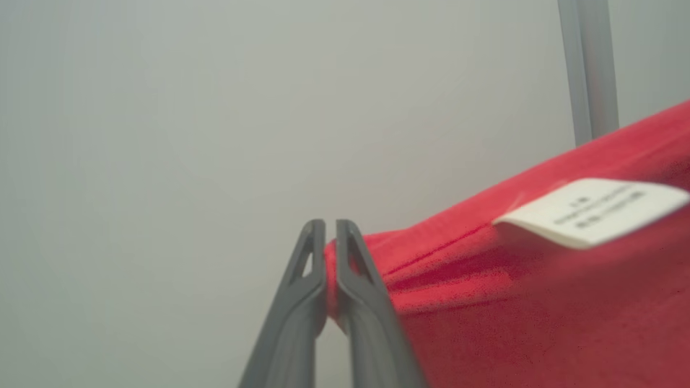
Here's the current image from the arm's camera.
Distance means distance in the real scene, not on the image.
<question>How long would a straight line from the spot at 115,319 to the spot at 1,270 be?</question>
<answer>The spot at 115,319 and the spot at 1,270 sit about 10.7 centimetres from each other.</answer>
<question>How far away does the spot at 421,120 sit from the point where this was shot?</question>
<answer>The spot at 421,120 is at a depth of 37.5 centimetres.</answer>
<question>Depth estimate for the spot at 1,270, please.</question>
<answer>The spot at 1,270 has a depth from the camera of 29.8 centimetres.</answer>
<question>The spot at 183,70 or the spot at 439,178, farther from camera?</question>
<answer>Given the spot at 183,70 and the spot at 439,178, the farther one from the lens is the spot at 439,178.</answer>
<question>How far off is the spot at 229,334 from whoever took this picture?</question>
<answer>The distance between the lens and the spot at 229,334 is 35.7 centimetres.</answer>
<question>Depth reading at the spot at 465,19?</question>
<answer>The z-distance from the camera to the spot at 465,19 is 36.9 centimetres.</answer>
